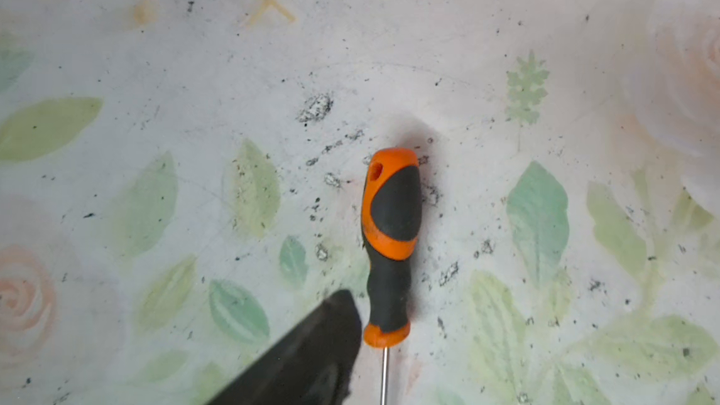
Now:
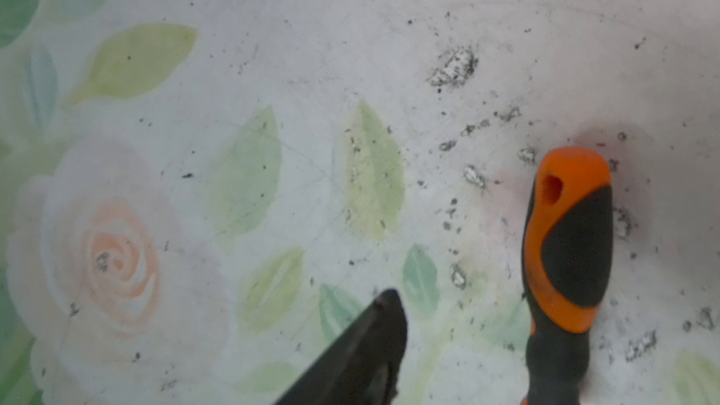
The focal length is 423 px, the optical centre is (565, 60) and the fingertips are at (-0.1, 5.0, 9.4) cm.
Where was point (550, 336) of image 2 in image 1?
[379, 264]
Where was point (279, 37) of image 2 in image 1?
[177, 100]
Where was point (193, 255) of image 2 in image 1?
[91, 280]
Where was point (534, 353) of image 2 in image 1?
[371, 282]
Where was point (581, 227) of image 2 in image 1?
[395, 189]
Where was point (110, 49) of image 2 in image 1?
[15, 121]
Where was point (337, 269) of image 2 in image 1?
[225, 266]
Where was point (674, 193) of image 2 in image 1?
[463, 171]
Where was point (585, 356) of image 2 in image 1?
[407, 281]
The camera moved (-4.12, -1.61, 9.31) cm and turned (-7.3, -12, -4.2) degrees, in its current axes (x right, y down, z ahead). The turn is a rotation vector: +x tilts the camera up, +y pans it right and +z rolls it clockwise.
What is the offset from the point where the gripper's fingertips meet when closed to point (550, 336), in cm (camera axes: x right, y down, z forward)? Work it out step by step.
In image 1: (379, 264)
Lens distortion: small
Corrected for the turn = (379, 264) rotated by (7.3, 12, 4.2) degrees = (472, 181)
Shift in y = 181 - 336 = -155 px
Pixels from centre = 181 - 60 = 121 px
Depth = (focal length · move down - pixels from centre · move ahead) / shift = (423 · (-1.61) - 121 · 9.31) / (-155) = (-681.03 - 1126.51) / (-155) = -1807.54 / (-155) = 11.7 cm
Right of the camera ≈ -0.4 cm
Down from the camera ≈ 7.1 cm
Offset = (right, down, depth) - fingertips = (-0.4, 7.1, 11.7) - (-0.1, 5.0, 9.4) = (-0.3, 2.1, 2.3) cm
Between the fingers? no
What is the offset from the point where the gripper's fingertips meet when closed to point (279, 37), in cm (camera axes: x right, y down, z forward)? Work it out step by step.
In image 1: (177, 100)
Lens distortion: small
Corrected for the turn = (177, 100) rotated by (7.3, 12, 4.2) degrees = (316, 23)
Shift in x = 316 - 279 = 37 px
Pixels from centre = 316 - 565 = -249 px
Depth = (focal length · move right - pixels from centre · move ahead) / shift = (423 · (-4.12) - (-249) · 9.31) / 37 = (-1742.76 - (-2318.19)) / 37 = 575.43 / 37 = 15.6 cm
Right of the camera = (x - centre x) · depth / focal length = (279 - 565) · 15.6 / 423 = -10.5 cm
Down from the camera = (y - centre y) · depth / focal length = (37 - 60) · 15.6 / 423 = -0.8 cm
Offset = (right, down, depth) - fingertips = (-10.5, -0.8, 15.6) - (-0.1, 5.0, 9.4) = (-10.4, -5.8, 6.2) cm
Between the fingers? no
